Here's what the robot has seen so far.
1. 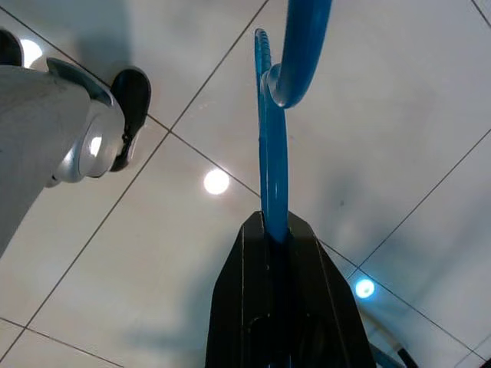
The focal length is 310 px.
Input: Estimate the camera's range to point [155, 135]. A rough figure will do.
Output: Roughly 612 mm
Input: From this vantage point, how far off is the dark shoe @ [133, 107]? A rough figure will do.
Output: Roughly 558 mm
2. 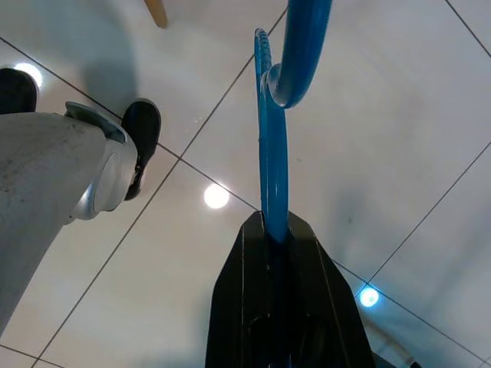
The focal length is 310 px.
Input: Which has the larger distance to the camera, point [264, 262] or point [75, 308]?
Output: Point [75, 308]
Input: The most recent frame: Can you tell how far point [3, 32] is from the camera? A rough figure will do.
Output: Roughly 519 mm
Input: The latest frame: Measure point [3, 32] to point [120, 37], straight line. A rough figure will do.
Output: Roughly 186 mm
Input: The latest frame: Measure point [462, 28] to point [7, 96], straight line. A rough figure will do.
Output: Roughly 878 mm
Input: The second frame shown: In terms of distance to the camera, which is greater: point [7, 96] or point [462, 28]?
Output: Point [462, 28]
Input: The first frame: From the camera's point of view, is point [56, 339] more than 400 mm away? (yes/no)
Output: Yes
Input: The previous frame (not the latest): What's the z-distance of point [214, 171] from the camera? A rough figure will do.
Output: Roughly 651 mm
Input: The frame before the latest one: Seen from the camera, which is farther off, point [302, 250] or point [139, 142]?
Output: Point [139, 142]
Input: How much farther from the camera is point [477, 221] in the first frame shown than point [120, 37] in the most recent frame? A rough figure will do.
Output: 274 mm
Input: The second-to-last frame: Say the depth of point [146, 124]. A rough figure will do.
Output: Roughly 602 mm
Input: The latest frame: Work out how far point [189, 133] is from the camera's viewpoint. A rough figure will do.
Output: Roughly 614 mm
